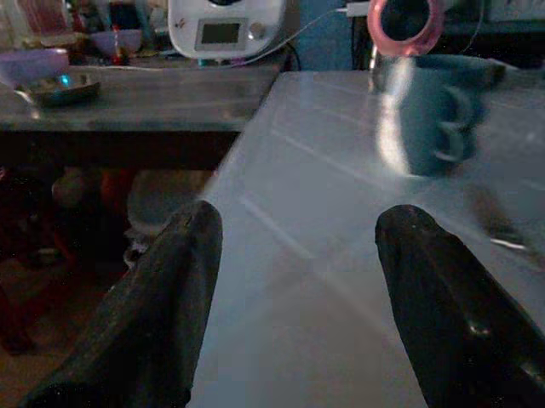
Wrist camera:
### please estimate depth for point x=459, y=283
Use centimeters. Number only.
6.4

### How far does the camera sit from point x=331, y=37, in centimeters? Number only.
89.8

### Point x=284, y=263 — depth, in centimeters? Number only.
18.7

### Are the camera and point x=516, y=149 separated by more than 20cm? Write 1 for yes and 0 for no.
1

